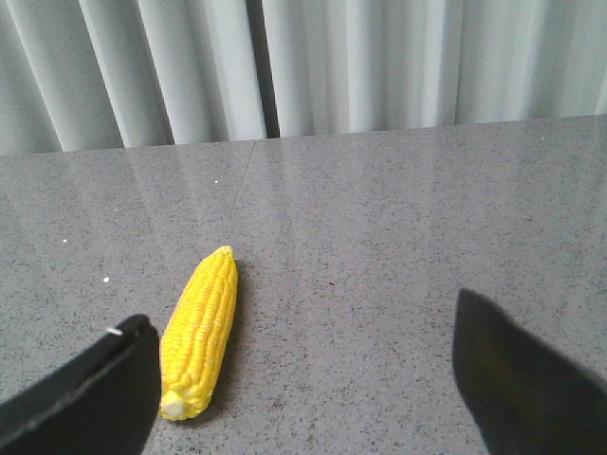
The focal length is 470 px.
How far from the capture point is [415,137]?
27.68 inches

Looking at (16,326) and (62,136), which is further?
(62,136)

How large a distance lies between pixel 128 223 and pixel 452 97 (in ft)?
1.64

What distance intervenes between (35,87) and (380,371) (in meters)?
0.71

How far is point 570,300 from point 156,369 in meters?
0.39

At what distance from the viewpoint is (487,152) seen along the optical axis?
64.1cm

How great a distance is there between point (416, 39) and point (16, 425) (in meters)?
0.70

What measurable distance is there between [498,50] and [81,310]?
0.63m

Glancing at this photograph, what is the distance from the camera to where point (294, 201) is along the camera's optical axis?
57.8cm

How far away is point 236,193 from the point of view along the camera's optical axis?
608mm

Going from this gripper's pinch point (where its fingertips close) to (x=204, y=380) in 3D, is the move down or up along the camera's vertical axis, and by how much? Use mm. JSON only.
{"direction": "down", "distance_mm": 79}

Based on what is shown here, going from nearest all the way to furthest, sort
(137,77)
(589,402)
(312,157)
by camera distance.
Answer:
(589,402), (312,157), (137,77)

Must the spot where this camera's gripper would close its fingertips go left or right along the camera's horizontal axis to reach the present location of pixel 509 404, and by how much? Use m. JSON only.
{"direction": "right", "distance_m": 0.037}

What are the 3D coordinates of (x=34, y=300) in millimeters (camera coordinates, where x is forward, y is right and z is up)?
(458, -259, -82)

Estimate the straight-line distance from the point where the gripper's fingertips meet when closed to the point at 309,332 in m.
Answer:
0.28

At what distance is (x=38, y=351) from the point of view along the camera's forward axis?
401mm

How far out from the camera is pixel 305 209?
22.05 inches

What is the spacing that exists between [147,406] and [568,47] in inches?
29.95

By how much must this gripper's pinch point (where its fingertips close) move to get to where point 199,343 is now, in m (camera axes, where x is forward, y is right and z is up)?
(0.216, -0.074, -0.058)

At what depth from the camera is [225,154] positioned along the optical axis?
71.5 cm

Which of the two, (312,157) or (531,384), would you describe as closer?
(531,384)

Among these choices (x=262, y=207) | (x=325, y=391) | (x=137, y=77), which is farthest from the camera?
(x=137, y=77)

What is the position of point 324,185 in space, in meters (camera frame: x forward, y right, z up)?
(0.605, 0.032, 0.041)

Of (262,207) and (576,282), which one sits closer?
(576,282)

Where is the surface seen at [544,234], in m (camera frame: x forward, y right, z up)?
(0.475, 0.246, -0.018)

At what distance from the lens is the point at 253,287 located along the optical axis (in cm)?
44.9

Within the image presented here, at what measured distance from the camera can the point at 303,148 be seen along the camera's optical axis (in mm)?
712
